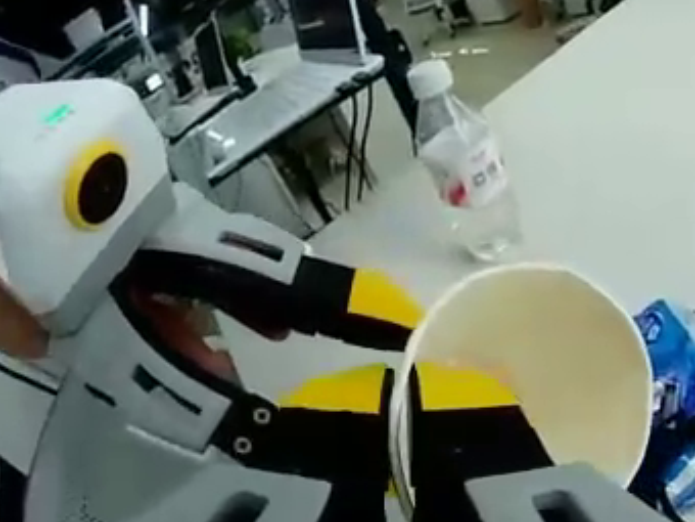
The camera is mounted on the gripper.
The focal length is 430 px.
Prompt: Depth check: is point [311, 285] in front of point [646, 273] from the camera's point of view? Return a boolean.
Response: true

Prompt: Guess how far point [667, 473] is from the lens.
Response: 6.0 in

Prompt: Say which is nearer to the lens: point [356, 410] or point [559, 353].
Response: point [356, 410]

